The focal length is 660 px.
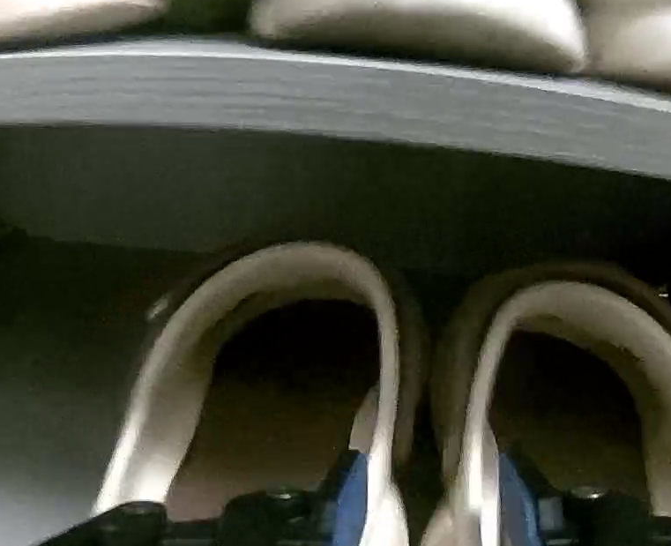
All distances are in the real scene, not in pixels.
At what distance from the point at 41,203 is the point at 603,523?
1.526 ft

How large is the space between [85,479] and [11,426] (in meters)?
0.056

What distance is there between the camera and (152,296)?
1.282 feet

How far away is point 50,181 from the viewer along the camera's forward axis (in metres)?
0.452

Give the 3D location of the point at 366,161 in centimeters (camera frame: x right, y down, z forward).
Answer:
(1.9, -7.2, 42.3)

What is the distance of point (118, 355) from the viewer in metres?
0.329

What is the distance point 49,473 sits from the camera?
0.243m

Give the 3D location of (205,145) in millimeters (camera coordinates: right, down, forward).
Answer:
(-89, -86, 434)

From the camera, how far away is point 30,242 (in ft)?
1.519

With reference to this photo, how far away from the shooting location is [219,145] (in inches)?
17.05

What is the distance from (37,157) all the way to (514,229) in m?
0.344

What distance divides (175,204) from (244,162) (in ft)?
0.190

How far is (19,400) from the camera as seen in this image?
288 mm

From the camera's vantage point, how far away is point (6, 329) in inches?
13.64

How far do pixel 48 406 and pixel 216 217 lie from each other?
196 mm

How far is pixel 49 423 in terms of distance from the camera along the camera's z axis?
10.75 inches

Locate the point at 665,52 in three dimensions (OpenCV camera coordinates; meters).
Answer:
(0.072, -0.051, 0.129)
